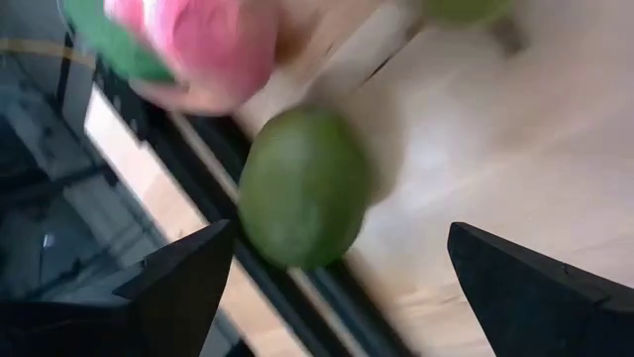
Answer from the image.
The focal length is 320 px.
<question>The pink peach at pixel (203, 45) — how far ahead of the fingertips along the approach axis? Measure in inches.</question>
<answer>1.3in.</answer>
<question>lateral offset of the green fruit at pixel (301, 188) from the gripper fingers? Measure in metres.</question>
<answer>0.018m to the left.</answer>
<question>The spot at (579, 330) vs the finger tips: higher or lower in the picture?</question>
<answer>Lower.</answer>
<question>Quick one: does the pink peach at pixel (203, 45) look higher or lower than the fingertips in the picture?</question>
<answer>Higher.</answer>
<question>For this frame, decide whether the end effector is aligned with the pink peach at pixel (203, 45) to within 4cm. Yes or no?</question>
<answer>No.</answer>
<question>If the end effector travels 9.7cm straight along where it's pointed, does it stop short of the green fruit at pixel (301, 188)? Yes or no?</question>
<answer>No.</answer>
